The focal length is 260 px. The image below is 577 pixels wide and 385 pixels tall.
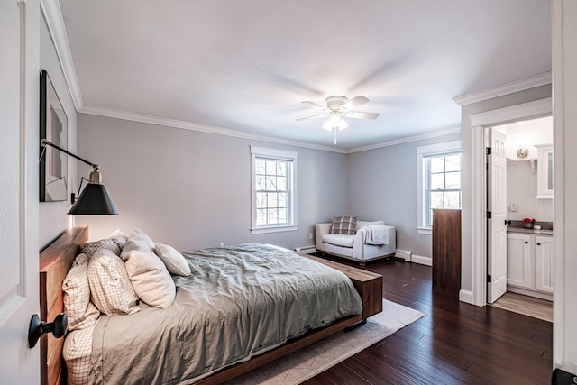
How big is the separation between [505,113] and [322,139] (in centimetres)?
308

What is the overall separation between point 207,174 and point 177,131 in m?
0.84

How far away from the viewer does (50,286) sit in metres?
1.19

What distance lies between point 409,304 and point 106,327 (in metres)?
3.07

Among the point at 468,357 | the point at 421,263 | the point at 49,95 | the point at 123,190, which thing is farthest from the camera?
the point at 421,263

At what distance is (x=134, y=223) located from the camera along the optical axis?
150 inches

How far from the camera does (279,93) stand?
3070mm

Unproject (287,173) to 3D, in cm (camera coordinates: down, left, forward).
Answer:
(-41, 3, 571)

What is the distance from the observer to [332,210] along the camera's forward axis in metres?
6.39

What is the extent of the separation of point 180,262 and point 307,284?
1142 millimetres

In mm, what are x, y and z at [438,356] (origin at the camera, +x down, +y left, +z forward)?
(1342, -1228, 2156)

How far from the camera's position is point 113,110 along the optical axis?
12.0 feet

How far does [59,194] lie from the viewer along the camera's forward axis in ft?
6.95

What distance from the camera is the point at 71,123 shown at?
2990mm

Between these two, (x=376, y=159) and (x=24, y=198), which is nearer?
(x=24, y=198)

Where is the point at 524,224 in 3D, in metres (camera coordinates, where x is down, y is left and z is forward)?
(0.44, -3.32, 3.71)

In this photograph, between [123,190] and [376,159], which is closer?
[123,190]

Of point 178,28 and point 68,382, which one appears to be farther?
point 178,28

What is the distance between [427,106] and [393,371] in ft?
10.3

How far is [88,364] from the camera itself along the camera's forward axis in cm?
138

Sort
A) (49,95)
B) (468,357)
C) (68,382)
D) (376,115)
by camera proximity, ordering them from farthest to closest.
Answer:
1. (376,115)
2. (468,357)
3. (49,95)
4. (68,382)

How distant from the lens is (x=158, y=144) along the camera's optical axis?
4.05 m

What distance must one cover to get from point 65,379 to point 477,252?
385 centimetres
